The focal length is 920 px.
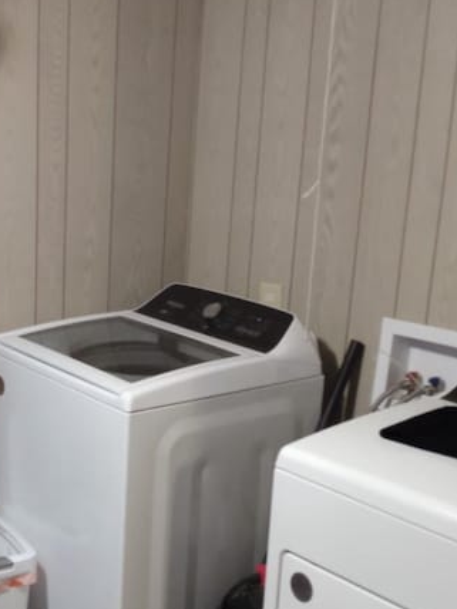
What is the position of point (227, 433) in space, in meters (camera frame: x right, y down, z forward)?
(0.00, 0.31, 2.22)

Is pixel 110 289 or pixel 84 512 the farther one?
pixel 110 289

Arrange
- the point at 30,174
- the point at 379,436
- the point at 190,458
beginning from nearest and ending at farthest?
the point at 379,436, the point at 190,458, the point at 30,174

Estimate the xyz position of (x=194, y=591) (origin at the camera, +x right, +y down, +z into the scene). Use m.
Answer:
(-0.08, 0.72, 2.26)

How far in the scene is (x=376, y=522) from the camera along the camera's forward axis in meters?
1.54

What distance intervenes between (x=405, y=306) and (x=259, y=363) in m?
0.42

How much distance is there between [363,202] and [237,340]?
0.49 metres

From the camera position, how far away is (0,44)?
242cm

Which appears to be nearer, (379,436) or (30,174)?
(379,436)

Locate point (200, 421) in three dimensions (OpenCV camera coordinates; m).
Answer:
(-0.07, 0.28, 2.15)

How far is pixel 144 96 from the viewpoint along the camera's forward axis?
2.76 meters

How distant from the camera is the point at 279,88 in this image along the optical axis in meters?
2.65

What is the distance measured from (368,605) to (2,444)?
1239 mm

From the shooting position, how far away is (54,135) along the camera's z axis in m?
2.58

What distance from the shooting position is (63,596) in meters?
2.29

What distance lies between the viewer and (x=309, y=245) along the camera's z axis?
2.62m

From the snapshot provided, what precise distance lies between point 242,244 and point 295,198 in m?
0.25

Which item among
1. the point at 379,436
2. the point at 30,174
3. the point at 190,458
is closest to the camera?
the point at 379,436

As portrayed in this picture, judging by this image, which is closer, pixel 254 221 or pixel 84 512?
pixel 84 512

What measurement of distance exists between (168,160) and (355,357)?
0.88 meters

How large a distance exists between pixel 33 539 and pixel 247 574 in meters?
0.57

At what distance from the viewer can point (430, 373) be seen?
2388 millimetres

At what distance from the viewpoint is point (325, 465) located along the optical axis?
163cm
